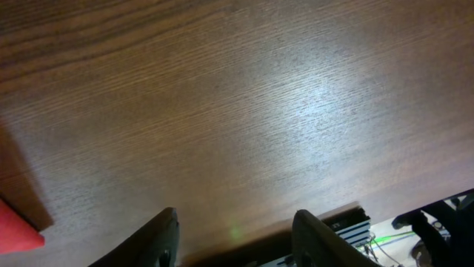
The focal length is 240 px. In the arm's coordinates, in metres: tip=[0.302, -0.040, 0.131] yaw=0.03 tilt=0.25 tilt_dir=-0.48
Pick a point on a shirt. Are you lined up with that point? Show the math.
Shirt: at (15, 230)
Spot straight below the gripper: (200, 89)
Error right in the image ≈ -0.194 m
Error up in the image ≈ -0.129 m
Image right, in the arm's axes = (cos(yaw), sin(yaw)) = (cos(0.03), sin(0.03)) = (1.000, 0.030)
Image up, in the arm's axes = (-sin(yaw), cos(yaw)) = (-0.030, 1.000)
Move = error right × image right + error up × image up = -0.194 × (1.000, 0.030) + (-0.129) × (-0.030, 1.000) = (-0.190, -0.135) m
Goal = tip + move = (0.302, -0.040) + (-0.190, -0.135) = (0.112, -0.175) m
Distance to move = √((-0.190)² + (-0.135)²) = 0.233 m
Lined up (within 0.02 m)? 0.233 ≥ 0.02, so no
